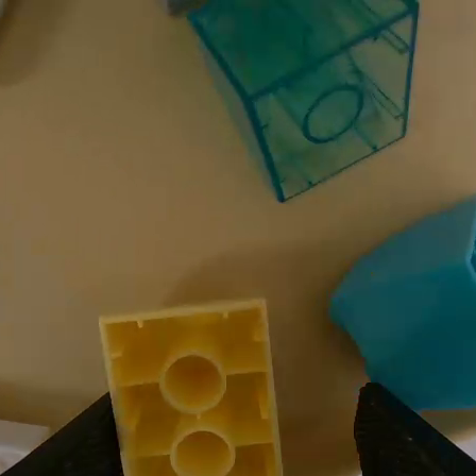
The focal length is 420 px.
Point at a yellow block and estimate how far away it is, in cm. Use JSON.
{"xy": [193, 384], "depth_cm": 8.2}
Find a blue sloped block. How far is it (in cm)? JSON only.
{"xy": [426, 308], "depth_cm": 7.8}
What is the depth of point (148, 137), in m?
0.10
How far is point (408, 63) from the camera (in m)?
0.08
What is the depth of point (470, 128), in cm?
9.7
